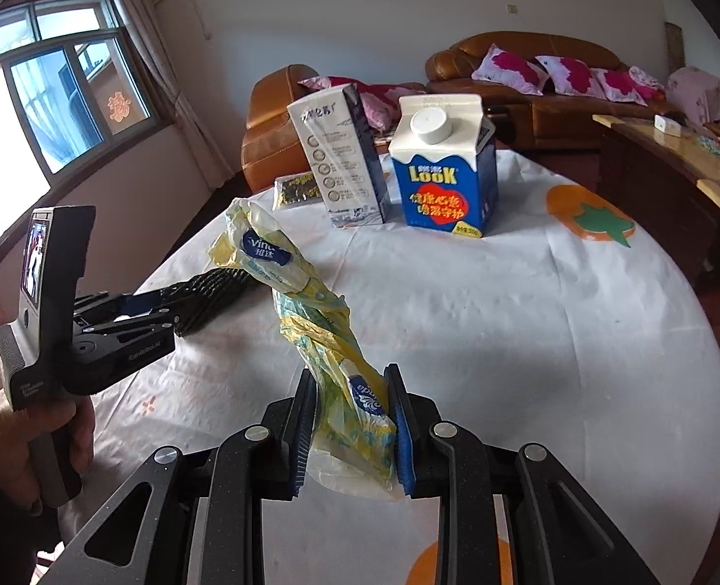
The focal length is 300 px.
Relative to the camera, the spot at (306, 290) sits at a depth of 4.8 inches.
The range from the camera to the spot at (329, 57) is 75.7 inches.
The spot at (420, 96) has a depth from the camera of 8.0 inches.
The spot at (422, 372) sits 6.4 inches from the camera.
The distance between the camera and the spot at (275, 120) comes out to 44.2 inches.
In this image, the depth of the spot at (196, 135) is roughly 78.0 inches.
